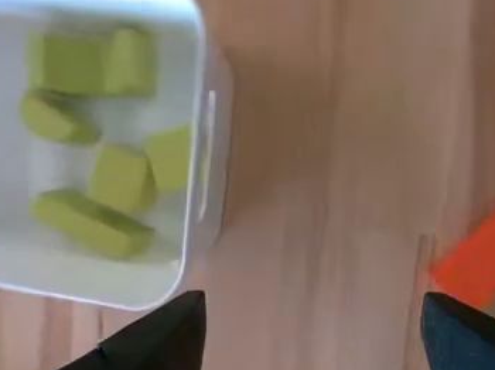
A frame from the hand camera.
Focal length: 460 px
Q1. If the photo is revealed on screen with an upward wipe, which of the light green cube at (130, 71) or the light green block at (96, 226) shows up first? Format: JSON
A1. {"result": "the light green block"}

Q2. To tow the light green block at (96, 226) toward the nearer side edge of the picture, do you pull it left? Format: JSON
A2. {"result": "yes"}

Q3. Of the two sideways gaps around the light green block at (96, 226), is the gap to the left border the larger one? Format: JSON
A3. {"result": "no"}

